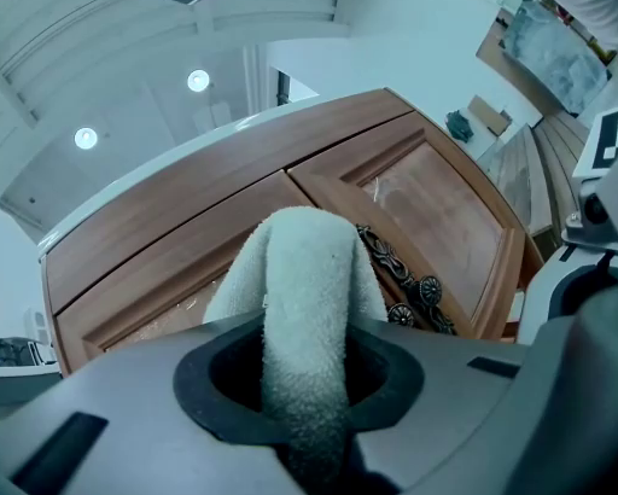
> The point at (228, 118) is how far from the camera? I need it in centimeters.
459.2 centimeters
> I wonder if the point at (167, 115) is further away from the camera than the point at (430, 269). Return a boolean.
true
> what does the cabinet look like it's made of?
brown wood
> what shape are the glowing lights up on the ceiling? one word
round
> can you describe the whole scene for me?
a gripper is holding a pale fuzzy cloth in front of a brown cabinet with two doors and ornate dark handles, and one door looks slightly open. the view is tilted and distorted by a wide lens, with a white ceiling and two bright lights at the upper left. there's some wooden furniture and other clutter off to the right.
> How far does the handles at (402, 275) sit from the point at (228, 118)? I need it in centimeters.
659.8 centimeters
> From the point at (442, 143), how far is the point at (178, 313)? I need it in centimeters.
39.0 centimeters
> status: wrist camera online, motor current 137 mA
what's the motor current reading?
137 mA
